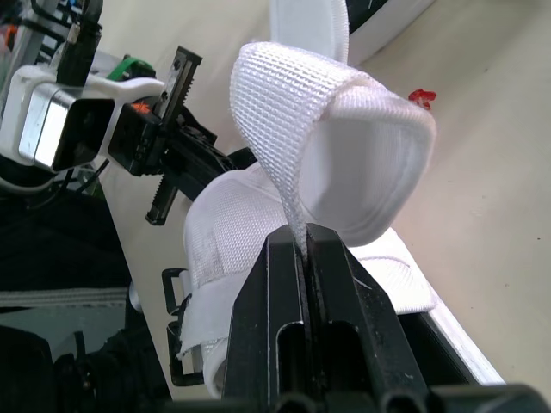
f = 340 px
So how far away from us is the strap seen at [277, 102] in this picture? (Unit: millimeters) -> 75 millimetres
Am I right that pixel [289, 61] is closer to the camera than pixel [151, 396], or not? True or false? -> true
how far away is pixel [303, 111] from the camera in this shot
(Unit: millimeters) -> 71 millimetres
